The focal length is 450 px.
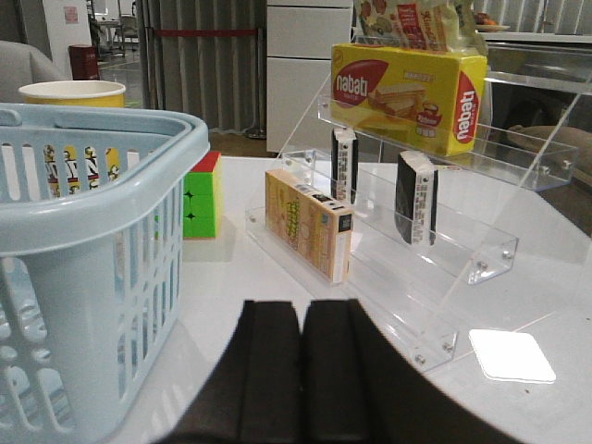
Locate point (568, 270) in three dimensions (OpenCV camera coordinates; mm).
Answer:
(322, 69, 538)

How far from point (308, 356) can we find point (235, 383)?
17 mm

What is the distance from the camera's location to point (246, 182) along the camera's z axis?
2.548 ft

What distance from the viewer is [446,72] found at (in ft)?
1.360

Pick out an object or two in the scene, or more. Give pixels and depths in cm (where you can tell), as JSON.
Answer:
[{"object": "rack", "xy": [462, 251]}, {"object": "tan carton", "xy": [307, 223], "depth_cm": 49.8}]

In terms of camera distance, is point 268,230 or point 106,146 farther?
point 268,230

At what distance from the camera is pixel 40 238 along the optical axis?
0.199 metres

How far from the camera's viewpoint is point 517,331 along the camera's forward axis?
0.430 m

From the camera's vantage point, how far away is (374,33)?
55.5 cm

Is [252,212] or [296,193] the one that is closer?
[296,193]

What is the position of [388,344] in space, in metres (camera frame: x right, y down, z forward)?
(0.019, 0.027, 0.092)

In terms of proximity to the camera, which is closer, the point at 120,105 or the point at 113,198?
the point at 113,198

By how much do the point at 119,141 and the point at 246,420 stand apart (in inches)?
14.27

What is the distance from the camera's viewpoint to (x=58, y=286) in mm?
230

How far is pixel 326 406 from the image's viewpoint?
3.09 inches

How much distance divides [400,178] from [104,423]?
0.995 ft

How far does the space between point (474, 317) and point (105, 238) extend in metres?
0.357

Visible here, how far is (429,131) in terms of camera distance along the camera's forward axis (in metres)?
0.446
